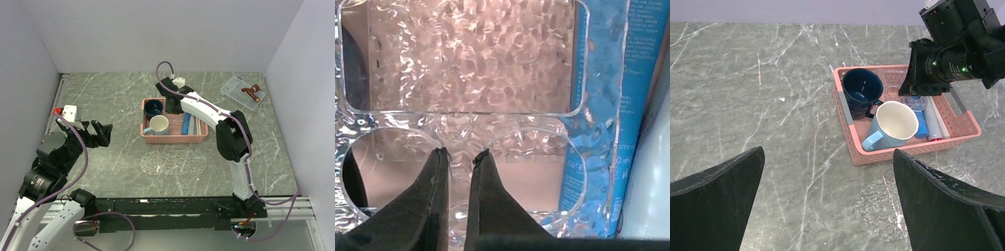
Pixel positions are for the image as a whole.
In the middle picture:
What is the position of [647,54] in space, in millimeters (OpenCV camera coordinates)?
(67, -33, 199)

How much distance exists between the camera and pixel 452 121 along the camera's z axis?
0.141 metres

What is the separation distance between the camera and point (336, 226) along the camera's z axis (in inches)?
5.79

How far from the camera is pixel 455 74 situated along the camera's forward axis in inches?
5.47

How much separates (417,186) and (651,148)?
0.129 meters

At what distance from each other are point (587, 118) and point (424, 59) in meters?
0.057

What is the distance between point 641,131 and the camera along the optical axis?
0.688ft

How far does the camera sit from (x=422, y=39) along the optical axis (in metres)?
0.135

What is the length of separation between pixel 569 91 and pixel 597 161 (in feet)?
0.088

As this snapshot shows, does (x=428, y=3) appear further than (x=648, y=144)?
No

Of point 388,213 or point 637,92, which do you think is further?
point 637,92

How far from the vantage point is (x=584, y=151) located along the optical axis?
0.147m

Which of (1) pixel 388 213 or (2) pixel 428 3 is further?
(2) pixel 428 3

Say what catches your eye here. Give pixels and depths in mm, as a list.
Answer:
- holder (498, 131): 143 mm

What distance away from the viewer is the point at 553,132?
0.467 ft

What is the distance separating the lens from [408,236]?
76 millimetres

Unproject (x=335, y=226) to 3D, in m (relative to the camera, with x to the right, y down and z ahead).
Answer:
(-0.058, 0.035, 0.147)

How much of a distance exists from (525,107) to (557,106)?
0.034ft
